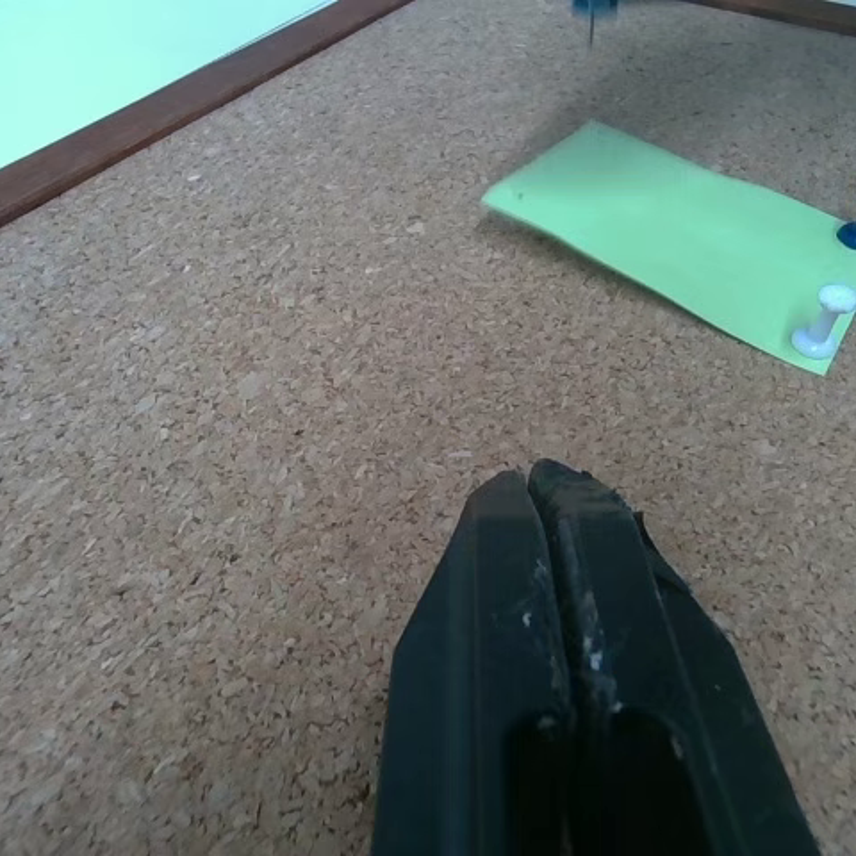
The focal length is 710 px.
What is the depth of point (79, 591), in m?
0.098
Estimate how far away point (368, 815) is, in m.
0.080
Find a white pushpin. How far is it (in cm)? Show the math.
Position in the image: (817, 343)
Edges: (805, 356), (849, 287)
Size in the image = √((849 − 805)² + (356 − 287)²) = 82 px
Real size ≈ 1.4 cm
Depth = focal length × real size / size in the image = 710 × 1.4 / 82 = 12.1 cm
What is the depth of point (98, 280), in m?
0.140
